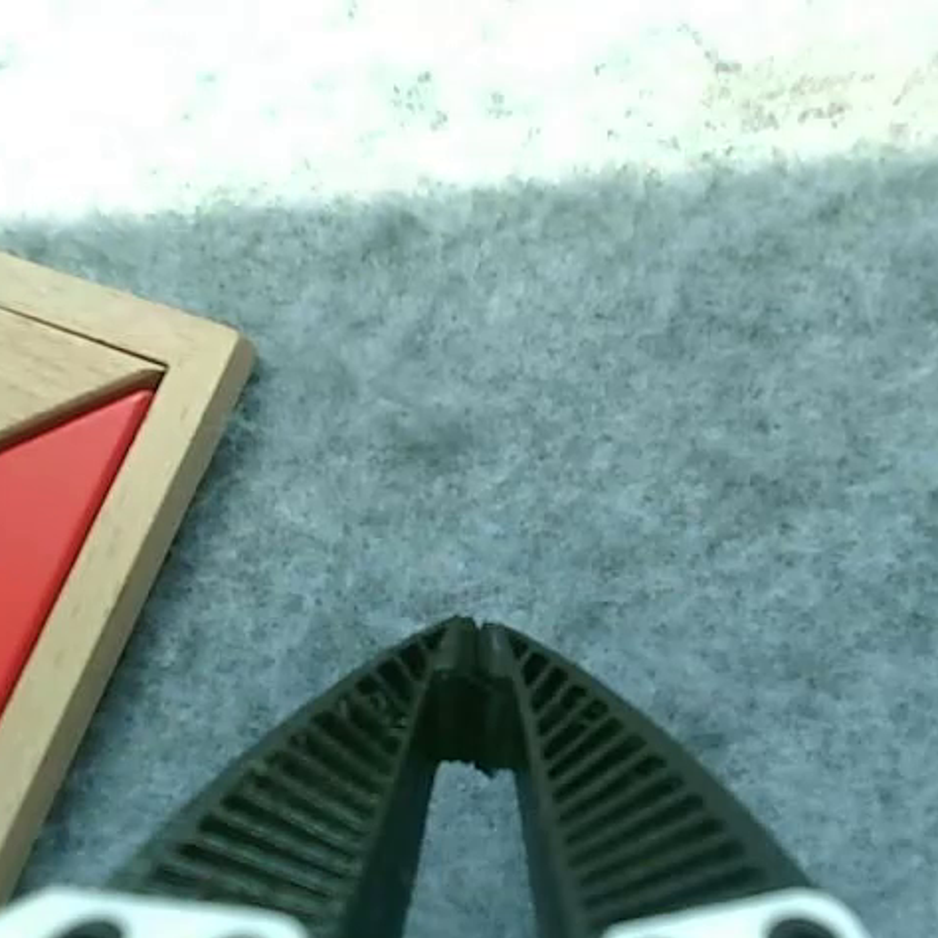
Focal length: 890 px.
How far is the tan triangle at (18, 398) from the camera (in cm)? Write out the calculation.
Physical size ≈ 2.2 cm
Opposite edges: (1, 446), (45, 325)
Apparent size = √((45 - 1)² + (446 - 325)²) = 129 px
Depth = focal length × physical size / apparent size = 890 × 2.2 / 129 = 15.2 cm
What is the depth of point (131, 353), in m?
0.152
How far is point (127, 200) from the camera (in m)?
0.170
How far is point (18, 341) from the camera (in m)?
0.153
